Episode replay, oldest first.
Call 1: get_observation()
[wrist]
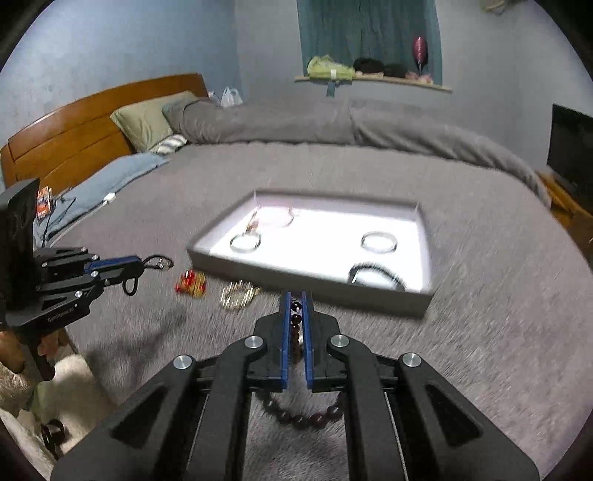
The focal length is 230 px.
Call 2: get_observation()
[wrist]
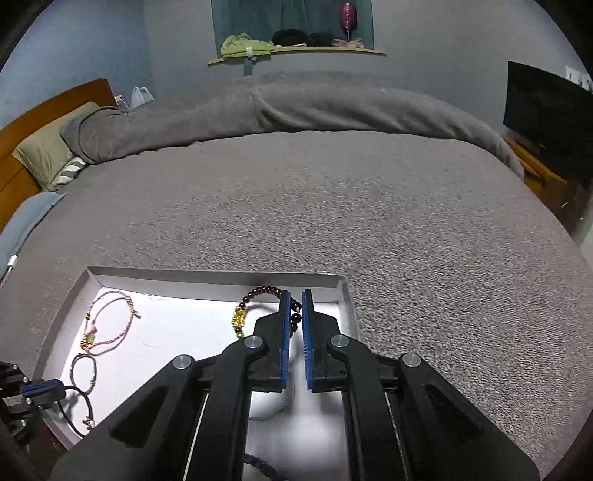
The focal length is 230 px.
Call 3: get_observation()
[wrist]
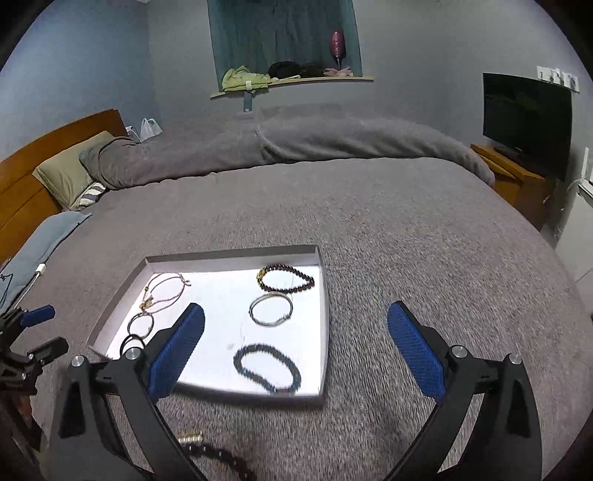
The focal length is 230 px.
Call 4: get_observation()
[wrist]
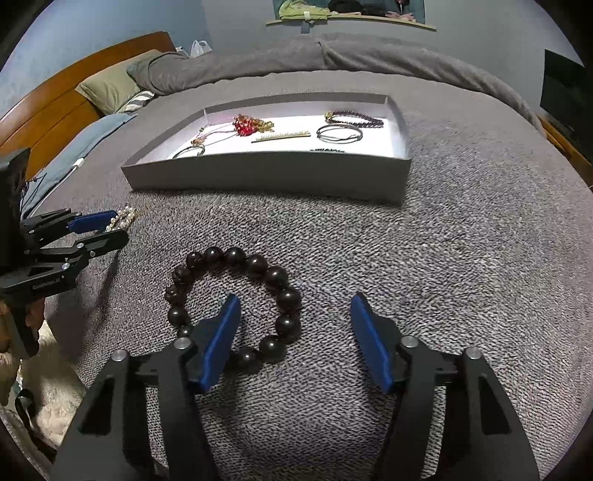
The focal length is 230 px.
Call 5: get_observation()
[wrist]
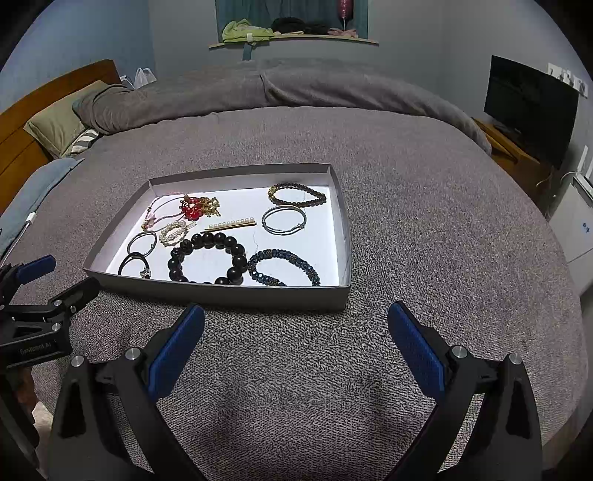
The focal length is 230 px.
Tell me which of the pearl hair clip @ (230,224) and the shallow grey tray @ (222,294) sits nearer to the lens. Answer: The shallow grey tray.
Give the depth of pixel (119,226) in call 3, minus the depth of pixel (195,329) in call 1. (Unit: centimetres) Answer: 32.9 cm.
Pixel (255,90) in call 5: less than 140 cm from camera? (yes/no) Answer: Yes.
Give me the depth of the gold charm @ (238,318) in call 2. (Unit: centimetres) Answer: Approx. 16.9 cm.
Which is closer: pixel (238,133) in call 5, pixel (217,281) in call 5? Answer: Pixel (217,281) in call 5.
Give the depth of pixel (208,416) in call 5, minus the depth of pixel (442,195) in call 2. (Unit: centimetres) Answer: -14.1 cm.
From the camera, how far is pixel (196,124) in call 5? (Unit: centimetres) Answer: Approx. 60.0 cm.
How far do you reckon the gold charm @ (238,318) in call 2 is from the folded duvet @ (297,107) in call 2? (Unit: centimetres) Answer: Approx. 53.1 cm.
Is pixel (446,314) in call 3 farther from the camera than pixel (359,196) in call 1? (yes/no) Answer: No.
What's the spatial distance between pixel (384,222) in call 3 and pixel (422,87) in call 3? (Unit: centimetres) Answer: Approx. 230.1 cm.
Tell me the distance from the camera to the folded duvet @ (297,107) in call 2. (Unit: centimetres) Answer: Approx. 51.0 cm.
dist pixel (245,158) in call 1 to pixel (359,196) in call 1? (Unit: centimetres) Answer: Approx. 51.9 cm.
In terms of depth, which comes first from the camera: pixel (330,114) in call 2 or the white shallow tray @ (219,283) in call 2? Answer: The white shallow tray @ (219,283) in call 2.
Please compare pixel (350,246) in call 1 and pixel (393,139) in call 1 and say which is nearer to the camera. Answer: Pixel (350,246) in call 1.
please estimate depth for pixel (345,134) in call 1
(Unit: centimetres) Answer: Approx. 74.7 cm.
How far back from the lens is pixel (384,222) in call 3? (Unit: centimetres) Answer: Approx. 36.6 cm.
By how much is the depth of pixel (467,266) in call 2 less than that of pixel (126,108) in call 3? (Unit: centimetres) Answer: 121.0 cm.
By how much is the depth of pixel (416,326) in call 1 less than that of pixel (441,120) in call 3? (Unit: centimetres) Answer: 158.9 cm.
